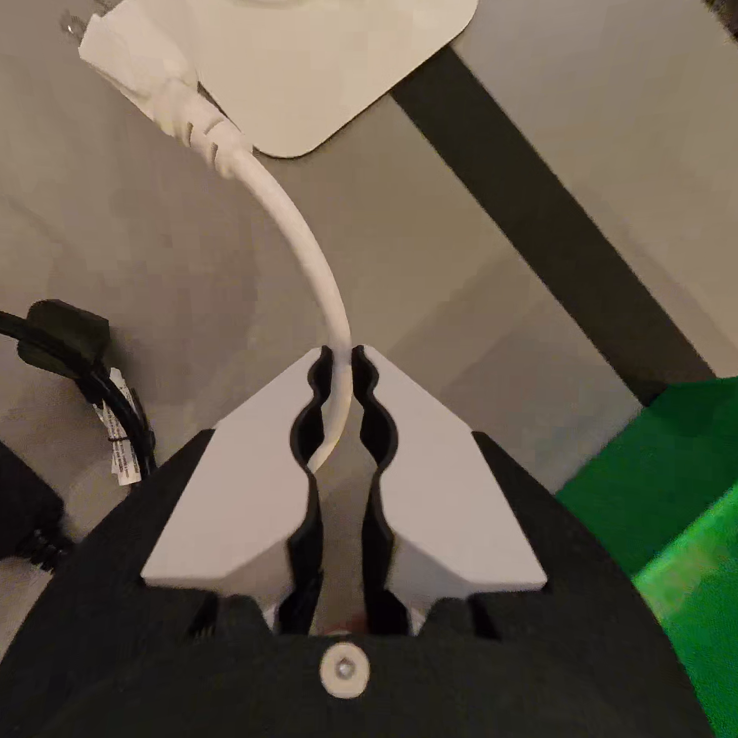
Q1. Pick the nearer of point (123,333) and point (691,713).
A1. Point (691,713).

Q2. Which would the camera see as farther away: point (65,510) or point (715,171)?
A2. Point (715,171).

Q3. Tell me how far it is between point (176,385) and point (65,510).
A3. 0.097m.

